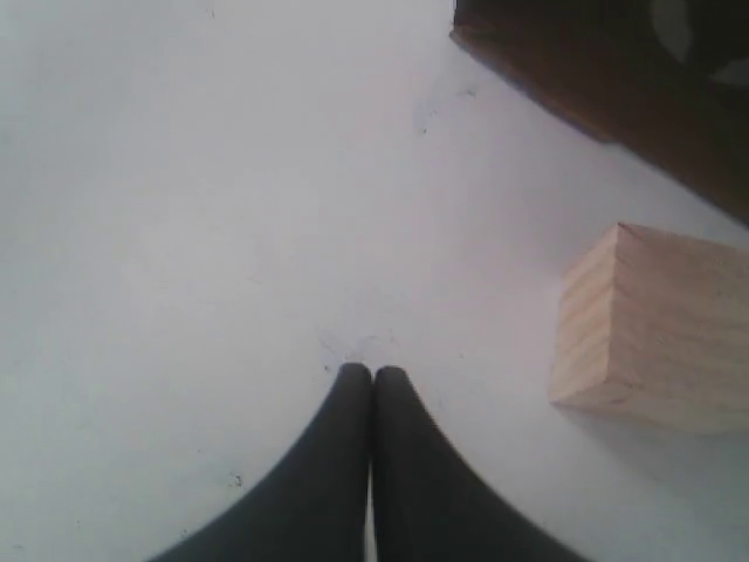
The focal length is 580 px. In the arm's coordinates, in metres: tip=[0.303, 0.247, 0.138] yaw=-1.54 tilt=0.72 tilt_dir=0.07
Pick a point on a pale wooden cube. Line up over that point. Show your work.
Pale wooden cube: at (655, 329)
Going straight down, the gripper lands at: (374, 445)
Offset right in the picture ≈ 0.098 m
Offset up in the picture ≈ 0.037 m
Picture right, in the arm's axes = (cos(yaw), sin(yaw)) = (cos(-1.54), sin(-1.54)) = (0.031, -1.000)
Picture up, in the arm's axes = (-sin(yaw), cos(yaw)) = (1.000, 0.031)
Move = offset right × picture right + offset up × picture up = 0.098 × (0.031, -1.000) + 0.037 × (1.000, 0.031) = (0.040, -0.097) m
New position = tip + move = (0.303, 0.247) + (0.040, -0.097) = (0.343, 0.150) m
Length of the move = √(0.040² + (-0.097)²) = 0.105 m
Lined up before moving (within 0.02 m)? 0.105 ≥ 0.02, so no
